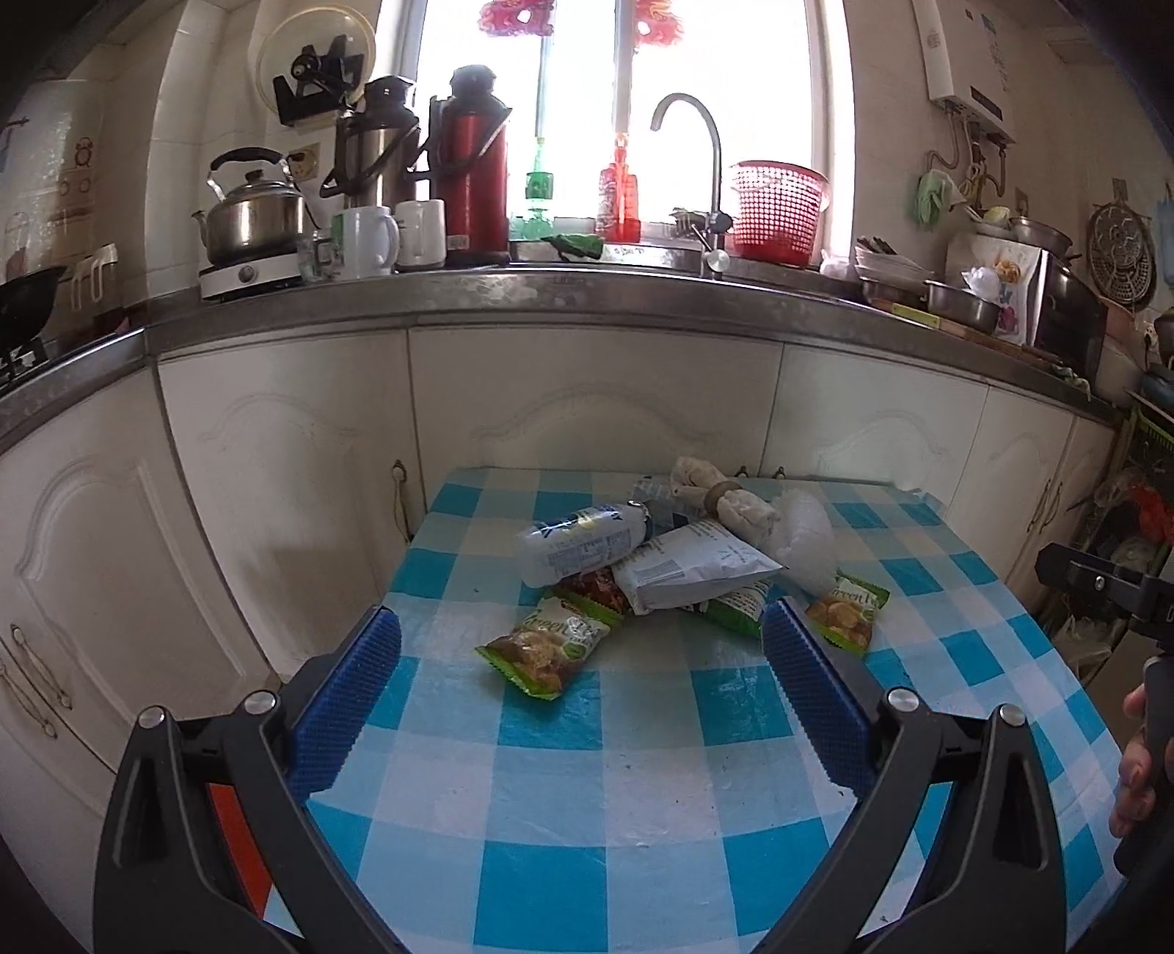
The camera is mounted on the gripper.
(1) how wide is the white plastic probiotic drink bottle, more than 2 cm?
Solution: yes
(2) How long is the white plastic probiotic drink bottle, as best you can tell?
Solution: 9.7 cm
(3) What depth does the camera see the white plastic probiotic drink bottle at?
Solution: 28.9 cm
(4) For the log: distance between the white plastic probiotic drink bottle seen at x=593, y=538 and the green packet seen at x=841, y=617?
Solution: 19.3 cm
